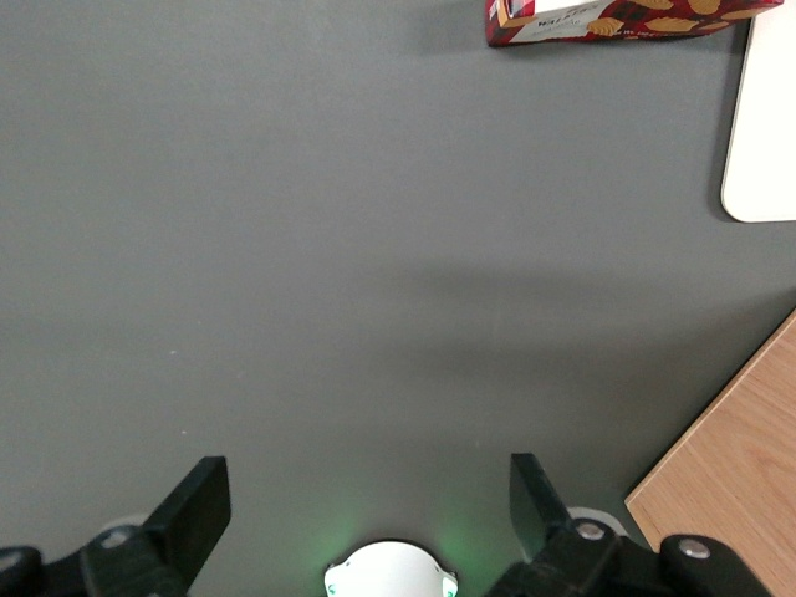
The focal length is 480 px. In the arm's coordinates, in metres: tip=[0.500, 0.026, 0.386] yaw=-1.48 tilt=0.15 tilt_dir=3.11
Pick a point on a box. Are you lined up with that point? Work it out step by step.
Box: pixel (617, 21)
Spot straight below the gripper: (394, 245)
Offset right in the image ~ 0.202 m
Offset up in the image ~ 0.205 m
Image right, in the arm's axes = (cos(yaw), sin(yaw)) = (cos(-1.48), sin(-1.48)) = (0.091, -0.996)
Image up, in the arm's axes = (-sin(yaw), cos(yaw)) = (0.996, 0.091)
Move = offset right * image right + offset up * image up = 0.202 * (0.091, -0.996) + 0.205 * (0.996, 0.091) = (0.223, -0.183) m
Target = tip + move = (0.500, 0.026) + (0.223, -0.183) = (0.723, -0.157) m
Distance to move = sqrt(0.223**2 + (-0.183)**2) = 0.288 m
Lined up (within 0.02 m)? 0.288 >= 0.02, so no
